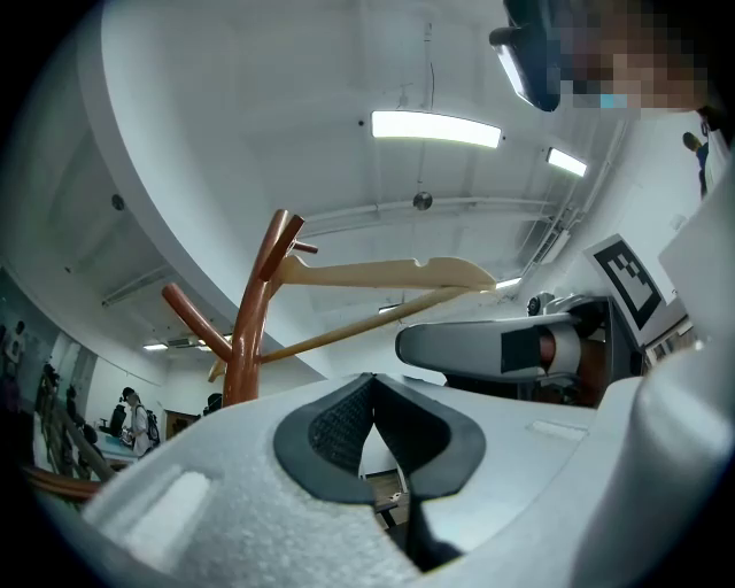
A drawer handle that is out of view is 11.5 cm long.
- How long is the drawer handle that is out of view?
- The drawer handle is 11.5 cm long.
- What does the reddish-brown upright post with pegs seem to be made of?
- It seems to be made of wood.
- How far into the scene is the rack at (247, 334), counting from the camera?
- 15 cm
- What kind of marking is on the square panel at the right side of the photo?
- It has a black-and-white blocky marker pattern, like a fiducial tag.
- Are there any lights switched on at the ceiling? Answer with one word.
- Yes
